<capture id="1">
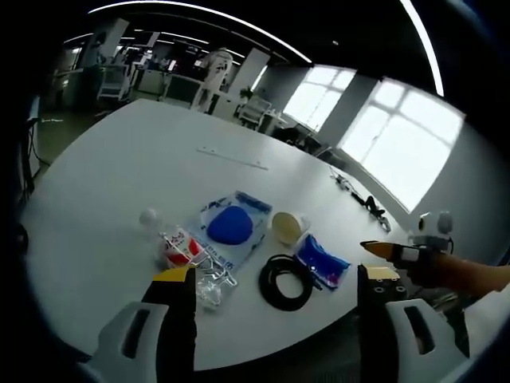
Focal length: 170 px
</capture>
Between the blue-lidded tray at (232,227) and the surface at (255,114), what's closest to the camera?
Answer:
The blue-lidded tray at (232,227)
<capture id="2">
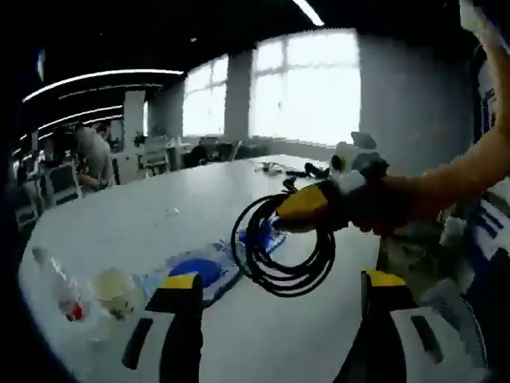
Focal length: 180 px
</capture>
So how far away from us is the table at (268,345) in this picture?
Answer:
17.4 cm
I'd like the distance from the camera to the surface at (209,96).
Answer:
322.5 cm
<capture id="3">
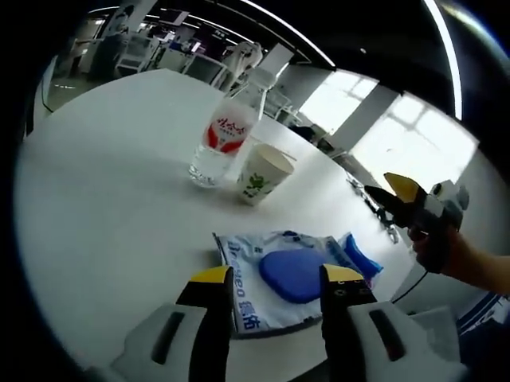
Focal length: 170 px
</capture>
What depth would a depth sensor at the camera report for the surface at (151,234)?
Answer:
13.2 cm
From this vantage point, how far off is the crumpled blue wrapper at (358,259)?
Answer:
31.1 cm
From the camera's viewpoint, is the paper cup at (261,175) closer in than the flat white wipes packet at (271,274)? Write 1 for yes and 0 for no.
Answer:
0
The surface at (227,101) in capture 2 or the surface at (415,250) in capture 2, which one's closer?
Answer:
The surface at (415,250) in capture 2
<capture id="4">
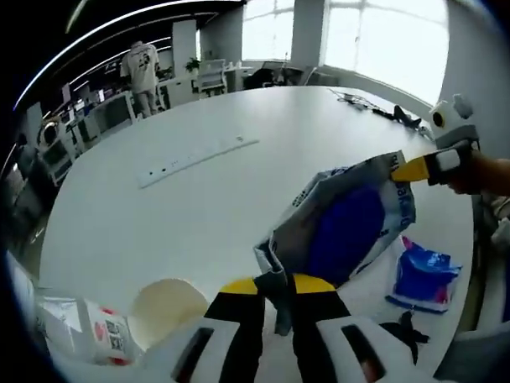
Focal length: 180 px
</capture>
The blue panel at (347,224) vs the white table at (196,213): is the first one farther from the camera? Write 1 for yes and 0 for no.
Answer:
0
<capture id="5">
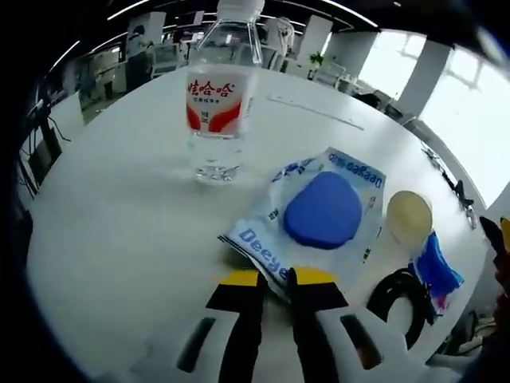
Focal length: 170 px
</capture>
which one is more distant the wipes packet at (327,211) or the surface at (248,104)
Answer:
The wipes packet at (327,211)
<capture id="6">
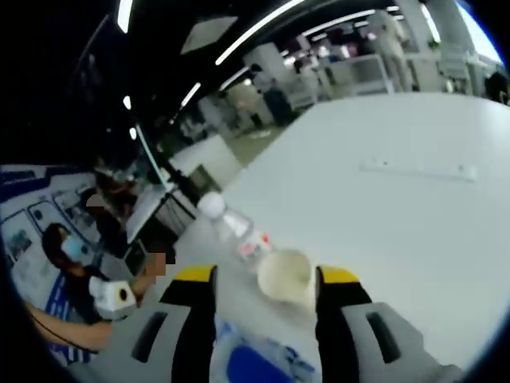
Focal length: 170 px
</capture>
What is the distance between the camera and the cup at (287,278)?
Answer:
17.8 cm
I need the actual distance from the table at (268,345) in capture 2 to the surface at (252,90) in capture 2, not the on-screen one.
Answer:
305.3 cm
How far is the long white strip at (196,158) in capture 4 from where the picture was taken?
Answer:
37.7 cm
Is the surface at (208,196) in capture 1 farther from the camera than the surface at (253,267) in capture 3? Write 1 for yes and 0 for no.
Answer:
1
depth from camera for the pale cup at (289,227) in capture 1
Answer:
36.0 cm
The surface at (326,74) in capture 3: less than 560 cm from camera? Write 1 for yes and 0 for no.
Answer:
1
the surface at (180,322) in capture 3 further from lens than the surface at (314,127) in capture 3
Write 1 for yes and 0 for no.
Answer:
0
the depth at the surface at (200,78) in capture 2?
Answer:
330.4 cm
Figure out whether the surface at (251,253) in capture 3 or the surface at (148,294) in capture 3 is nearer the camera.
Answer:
The surface at (148,294) in capture 3
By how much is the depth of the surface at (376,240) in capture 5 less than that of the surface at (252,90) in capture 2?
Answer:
241.6 cm
